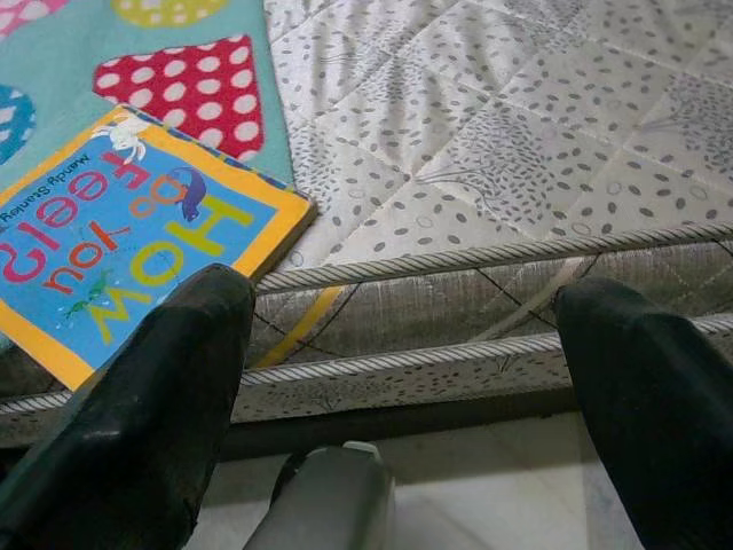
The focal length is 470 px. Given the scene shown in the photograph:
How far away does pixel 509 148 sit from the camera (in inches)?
13.21

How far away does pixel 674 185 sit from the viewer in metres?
0.309

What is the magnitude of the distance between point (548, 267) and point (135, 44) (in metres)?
0.402

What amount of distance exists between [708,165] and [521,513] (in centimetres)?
46.3

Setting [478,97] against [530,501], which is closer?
[478,97]

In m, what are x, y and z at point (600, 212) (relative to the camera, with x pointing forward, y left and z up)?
(0.302, -0.153, 0.038)

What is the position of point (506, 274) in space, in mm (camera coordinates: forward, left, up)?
(288, -87, -2)

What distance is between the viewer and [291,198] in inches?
12.10

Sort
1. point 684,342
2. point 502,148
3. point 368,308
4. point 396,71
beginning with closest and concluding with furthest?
point 684,342 → point 368,308 → point 502,148 → point 396,71

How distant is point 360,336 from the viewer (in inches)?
12.06

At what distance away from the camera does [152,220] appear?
307mm

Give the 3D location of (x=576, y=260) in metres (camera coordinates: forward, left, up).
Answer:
(0.289, -0.131, 0.006)

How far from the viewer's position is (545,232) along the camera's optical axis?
297 millimetres

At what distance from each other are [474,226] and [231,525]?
53.9 cm

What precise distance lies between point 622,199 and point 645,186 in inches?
0.82

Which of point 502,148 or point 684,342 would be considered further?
point 502,148

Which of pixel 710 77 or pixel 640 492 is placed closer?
pixel 640 492

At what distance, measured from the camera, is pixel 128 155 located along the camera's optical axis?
0.340 metres

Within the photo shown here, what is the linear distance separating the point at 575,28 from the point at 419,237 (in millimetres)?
256

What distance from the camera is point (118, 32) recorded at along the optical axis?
1.417 ft

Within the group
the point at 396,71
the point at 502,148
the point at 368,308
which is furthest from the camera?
the point at 396,71

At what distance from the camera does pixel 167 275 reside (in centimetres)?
28.5

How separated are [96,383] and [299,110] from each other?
13.55 inches
